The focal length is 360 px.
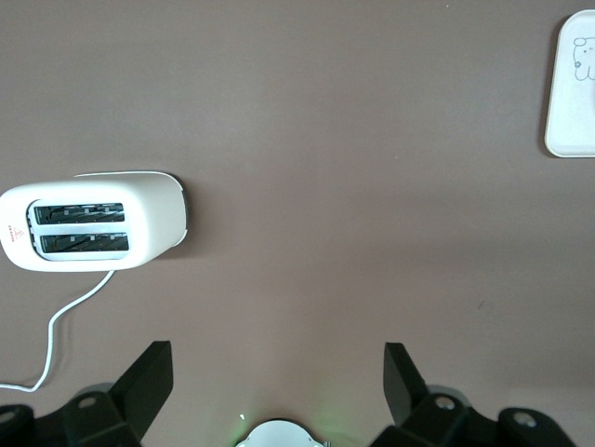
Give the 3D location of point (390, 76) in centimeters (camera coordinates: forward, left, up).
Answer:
(59.0, -14.7, 24.7)

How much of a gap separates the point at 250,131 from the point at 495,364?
63.3 cm

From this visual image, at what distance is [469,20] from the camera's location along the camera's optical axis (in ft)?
1.864

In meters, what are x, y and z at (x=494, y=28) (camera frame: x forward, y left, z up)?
(0.569, -0.309, 0.317)

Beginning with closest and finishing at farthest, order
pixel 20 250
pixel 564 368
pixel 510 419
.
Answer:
pixel 510 419, pixel 20 250, pixel 564 368

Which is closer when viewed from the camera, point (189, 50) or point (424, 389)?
point (424, 389)

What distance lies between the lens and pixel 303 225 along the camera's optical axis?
2.120 ft

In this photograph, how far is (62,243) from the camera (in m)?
0.534

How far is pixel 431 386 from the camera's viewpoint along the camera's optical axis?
2.297 ft

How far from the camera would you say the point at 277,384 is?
71.4cm

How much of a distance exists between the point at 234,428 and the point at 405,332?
403mm

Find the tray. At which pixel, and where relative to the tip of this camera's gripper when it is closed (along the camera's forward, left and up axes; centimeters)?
[569, 112], offset (42.1, -45.1, 25.1)

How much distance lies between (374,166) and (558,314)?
443 mm

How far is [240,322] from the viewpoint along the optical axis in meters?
0.690

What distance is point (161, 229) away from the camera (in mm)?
537

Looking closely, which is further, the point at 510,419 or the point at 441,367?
the point at 441,367

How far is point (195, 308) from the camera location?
2.256 feet

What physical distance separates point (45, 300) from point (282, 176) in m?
0.522
